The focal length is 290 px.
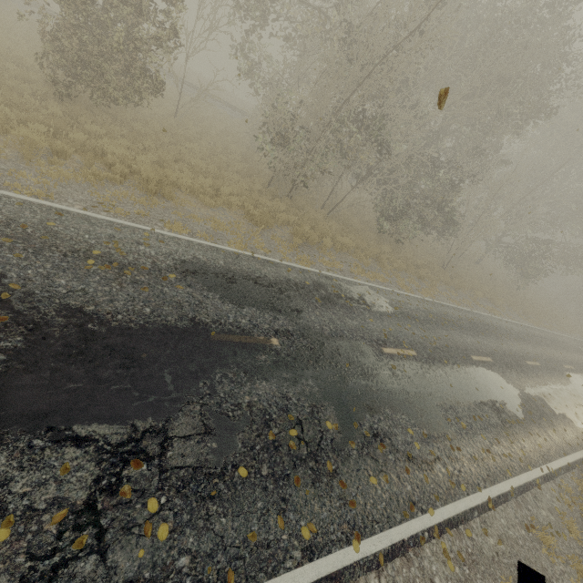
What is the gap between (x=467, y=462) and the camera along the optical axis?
652 cm

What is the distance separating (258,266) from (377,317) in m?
4.30

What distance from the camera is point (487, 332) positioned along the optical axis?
14.2m

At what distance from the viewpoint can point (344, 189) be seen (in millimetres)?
26203

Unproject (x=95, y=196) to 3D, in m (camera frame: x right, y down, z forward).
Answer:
(-5.21, -2.53, 7.74)

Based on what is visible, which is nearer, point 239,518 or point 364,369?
point 239,518

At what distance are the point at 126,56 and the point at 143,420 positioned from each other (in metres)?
13.0

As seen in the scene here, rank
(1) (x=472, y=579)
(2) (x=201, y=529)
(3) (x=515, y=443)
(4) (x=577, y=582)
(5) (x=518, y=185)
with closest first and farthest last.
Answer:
(2) (x=201, y=529), (1) (x=472, y=579), (4) (x=577, y=582), (3) (x=515, y=443), (5) (x=518, y=185)

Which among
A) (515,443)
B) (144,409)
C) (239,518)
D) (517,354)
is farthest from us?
(517,354)

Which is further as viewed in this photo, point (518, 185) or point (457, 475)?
point (518, 185)

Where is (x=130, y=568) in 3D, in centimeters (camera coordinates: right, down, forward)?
(-161, 278, 293)

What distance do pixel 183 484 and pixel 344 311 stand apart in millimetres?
6346

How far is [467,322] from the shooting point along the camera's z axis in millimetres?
14070

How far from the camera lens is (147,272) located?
6.11 m

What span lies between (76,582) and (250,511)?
1823 mm

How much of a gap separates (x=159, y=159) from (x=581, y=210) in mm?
28945

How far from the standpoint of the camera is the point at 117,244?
636 centimetres

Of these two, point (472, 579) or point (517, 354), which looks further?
point (517, 354)

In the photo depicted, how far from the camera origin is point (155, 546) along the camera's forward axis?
3127mm

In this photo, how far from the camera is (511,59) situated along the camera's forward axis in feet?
42.5

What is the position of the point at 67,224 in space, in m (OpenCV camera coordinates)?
(-4.72, -1.41, 6.15)

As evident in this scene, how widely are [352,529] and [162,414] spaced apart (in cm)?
324

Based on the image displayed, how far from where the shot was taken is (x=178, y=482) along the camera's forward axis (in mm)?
3635
